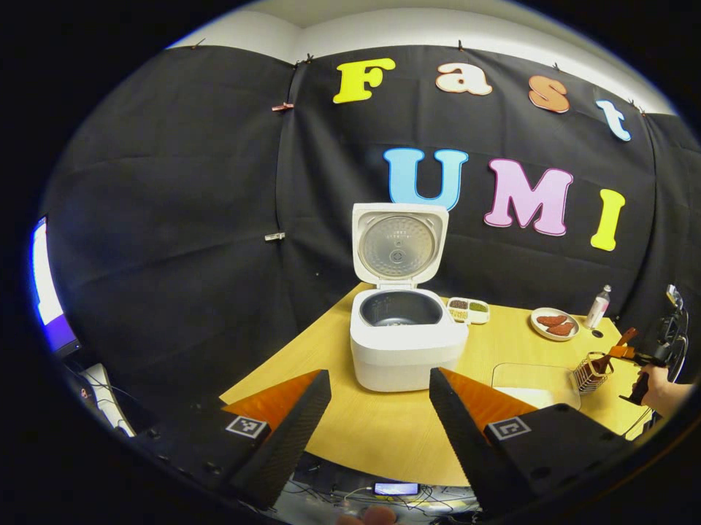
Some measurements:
[INFO] the white rice cooker at (400, 343) vs the small divided dish at (469, 310) closest: white rice cooker
[INFO] pixel (266, 312) vs pixel (193, 255) closest: pixel (193, 255)
[INFO] pixel (506, 206) vs pixel (491, 367) closest: pixel (491, 367)
[INFO] pixel (326, 246) vs pixel (479, 175) closest: pixel (479, 175)
